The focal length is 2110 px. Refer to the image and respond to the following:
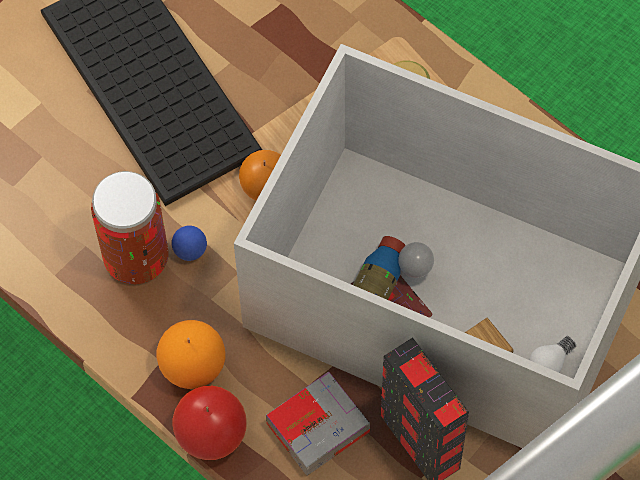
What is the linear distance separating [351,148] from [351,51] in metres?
0.211

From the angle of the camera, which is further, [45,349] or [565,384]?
[45,349]

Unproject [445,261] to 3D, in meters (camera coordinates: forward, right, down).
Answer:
(2.387, 0.142, 0.024)

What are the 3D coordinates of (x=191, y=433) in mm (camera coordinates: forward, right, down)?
(2237, -136, 205)

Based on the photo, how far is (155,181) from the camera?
7.942 ft

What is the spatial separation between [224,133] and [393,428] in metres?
0.410

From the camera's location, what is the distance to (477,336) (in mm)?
2296

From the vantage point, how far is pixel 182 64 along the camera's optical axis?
2.483 m

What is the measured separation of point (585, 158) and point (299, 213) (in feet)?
1.107

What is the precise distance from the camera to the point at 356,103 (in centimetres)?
234.0

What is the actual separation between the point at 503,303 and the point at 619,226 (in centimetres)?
15.8

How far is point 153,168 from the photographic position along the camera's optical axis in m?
2.425

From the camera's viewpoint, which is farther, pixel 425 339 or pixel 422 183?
pixel 422 183

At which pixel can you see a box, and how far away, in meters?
(423, 411), 2.132 meters

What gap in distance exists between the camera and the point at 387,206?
2.417m

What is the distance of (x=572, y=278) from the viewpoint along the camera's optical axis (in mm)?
2376

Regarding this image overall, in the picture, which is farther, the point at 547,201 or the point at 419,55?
the point at 419,55

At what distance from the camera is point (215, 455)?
2.250 meters
